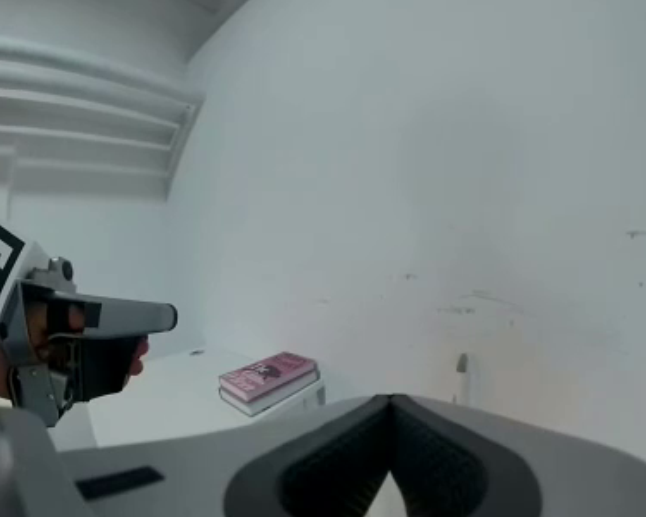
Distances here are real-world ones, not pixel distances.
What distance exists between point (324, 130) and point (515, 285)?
0.666 meters

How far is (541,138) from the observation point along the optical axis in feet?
1.233

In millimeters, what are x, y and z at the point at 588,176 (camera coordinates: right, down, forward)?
(491, -166, 320)

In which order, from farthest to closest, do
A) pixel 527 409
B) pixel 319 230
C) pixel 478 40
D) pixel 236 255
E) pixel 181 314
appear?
1. pixel 181 314
2. pixel 236 255
3. pixel 319 230
4. pixel 478 40
5. pixel 527 409

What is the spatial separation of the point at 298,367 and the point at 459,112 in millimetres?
803

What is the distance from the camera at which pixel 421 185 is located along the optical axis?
1.826ft

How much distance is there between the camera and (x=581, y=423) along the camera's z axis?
319 millimetres

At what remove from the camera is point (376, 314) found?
64.9 centimetres

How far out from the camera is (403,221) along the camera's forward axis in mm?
589

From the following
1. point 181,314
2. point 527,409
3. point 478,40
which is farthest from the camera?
point 181,314

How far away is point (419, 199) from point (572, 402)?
57.7 cm

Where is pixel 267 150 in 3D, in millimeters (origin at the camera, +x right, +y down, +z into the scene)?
(-207, -383, 920)

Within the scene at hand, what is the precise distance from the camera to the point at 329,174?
2.408 ft

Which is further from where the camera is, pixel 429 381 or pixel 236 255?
pixel 236 255

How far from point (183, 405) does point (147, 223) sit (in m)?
1.292

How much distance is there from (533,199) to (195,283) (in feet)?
4.779

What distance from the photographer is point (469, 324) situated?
49.3cm

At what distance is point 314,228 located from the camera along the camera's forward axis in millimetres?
777

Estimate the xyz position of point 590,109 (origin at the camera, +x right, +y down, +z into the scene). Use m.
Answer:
(0.505, -0.312, 0.301)

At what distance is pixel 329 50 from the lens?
2.404 feet

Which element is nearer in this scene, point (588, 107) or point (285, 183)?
point (588, 107)

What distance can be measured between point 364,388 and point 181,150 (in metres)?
1.603
